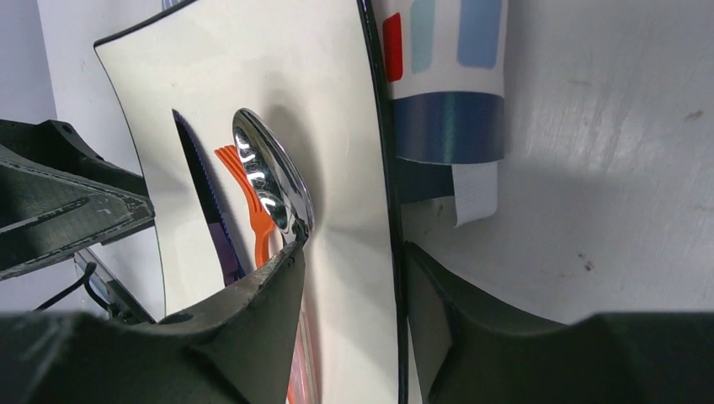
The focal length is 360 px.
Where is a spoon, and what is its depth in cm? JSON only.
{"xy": [274, 177], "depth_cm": 14.5}
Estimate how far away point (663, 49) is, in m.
0.089
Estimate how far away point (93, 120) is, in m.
0.425
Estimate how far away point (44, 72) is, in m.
0.516
